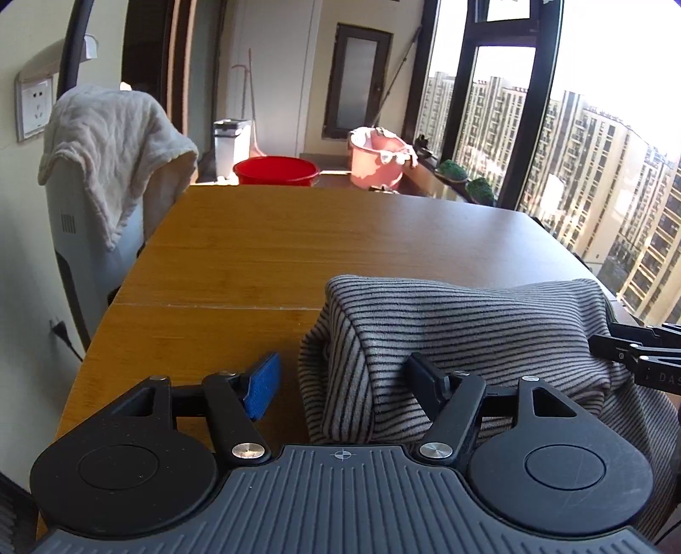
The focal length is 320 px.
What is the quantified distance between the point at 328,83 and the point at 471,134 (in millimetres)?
1172

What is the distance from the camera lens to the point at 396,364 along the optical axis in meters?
0.13

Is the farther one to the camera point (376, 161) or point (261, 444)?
point (376, 161)

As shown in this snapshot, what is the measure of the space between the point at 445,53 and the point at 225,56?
5.219ft

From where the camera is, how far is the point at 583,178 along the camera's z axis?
3.117ft

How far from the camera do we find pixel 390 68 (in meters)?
2.08

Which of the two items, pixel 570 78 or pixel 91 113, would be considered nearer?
pixel 91 113

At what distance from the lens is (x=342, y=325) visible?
139 mm

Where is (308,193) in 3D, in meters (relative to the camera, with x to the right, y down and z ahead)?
(-0.046, -0.124, 0.437)

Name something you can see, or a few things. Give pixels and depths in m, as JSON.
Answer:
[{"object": "white towel", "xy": [115, 141], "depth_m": 0.241}, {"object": "wooden table", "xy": [256, 256], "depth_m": 0.295}]

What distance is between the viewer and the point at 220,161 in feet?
5.85

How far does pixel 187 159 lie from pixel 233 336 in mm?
262

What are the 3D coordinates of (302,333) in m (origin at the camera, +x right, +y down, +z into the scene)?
(-0.027, 0.037, 0.223)

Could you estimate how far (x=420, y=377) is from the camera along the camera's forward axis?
116 mm

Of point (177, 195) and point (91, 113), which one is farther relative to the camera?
point (177, 195)

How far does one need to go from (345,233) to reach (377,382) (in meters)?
0.25

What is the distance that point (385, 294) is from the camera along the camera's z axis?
0.15 meters

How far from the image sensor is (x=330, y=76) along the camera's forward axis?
2.07 metres
